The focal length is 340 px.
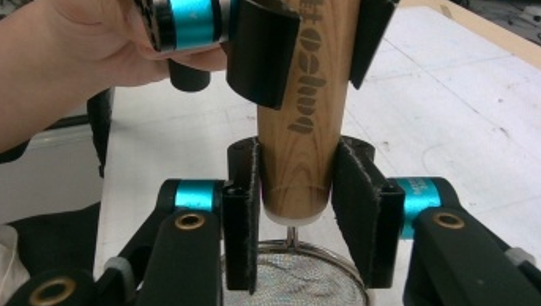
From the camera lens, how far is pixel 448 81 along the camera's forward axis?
1.337 ft

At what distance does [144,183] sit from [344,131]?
0.644ft

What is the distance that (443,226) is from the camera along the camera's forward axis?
0.068m

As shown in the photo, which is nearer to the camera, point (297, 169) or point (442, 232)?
point (442, 232)

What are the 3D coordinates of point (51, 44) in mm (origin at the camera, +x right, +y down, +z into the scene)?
(-137, -68, 208)

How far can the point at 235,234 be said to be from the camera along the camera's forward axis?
0.079 meters

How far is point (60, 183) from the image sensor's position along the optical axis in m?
1.210

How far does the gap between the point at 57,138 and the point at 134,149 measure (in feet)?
4.299

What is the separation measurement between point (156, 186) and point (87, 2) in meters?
0.165

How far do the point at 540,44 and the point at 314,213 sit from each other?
2353mm

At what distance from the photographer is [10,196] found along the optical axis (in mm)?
1168

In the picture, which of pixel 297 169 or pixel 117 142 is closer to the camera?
pixel 297 169

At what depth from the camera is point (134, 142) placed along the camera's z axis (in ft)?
1.114

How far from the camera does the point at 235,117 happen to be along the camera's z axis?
0.366m

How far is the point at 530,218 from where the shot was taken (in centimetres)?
25.9

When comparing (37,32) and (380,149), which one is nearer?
(37,32)

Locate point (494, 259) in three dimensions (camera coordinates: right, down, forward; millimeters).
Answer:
(38, 18, 58)
